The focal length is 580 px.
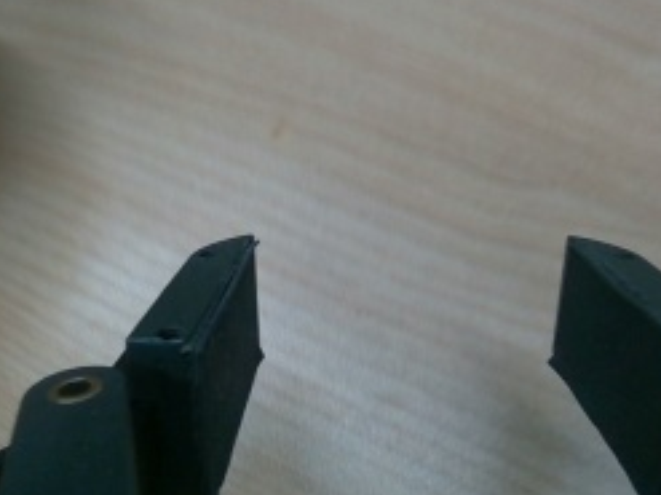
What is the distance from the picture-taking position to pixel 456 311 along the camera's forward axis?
5.38 inches

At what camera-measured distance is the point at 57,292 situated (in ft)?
0.476

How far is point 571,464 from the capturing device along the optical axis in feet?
0.387

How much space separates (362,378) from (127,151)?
93 mm

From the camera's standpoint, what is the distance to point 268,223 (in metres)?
0.151

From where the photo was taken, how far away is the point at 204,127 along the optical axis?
0.555 feet

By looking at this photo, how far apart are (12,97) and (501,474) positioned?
0.568 ft

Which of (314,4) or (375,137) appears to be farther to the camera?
(314,4)

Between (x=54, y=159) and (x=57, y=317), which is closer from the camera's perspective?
(x=57, y=317)

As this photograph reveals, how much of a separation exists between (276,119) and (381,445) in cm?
9.5

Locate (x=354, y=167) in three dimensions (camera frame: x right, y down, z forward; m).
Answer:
(0.007, -0.022, 0.159)

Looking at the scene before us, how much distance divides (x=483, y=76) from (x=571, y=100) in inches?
1.06

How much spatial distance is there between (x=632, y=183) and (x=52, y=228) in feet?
0.506

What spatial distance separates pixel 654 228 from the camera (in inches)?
5.69

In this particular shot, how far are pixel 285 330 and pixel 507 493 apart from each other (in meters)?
0.059

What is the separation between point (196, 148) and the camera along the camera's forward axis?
0.543ft

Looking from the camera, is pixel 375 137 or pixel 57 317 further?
pixel 375 137

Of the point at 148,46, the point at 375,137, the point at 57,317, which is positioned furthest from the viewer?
the point at 148,46

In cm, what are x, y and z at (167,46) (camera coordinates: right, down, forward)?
(-5.2, -6.4, 18.8)

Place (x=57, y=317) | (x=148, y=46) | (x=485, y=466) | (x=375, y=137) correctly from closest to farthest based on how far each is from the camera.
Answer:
1. (x=485, y=466)
2. (x=57, y=317)
3. (x=375, y=137)
4. (x=148, y=46)

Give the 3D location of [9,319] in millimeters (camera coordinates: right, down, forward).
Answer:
(-77, 17, 142)

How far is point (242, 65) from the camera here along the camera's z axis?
18.2cm

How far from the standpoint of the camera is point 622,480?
116 millimetres
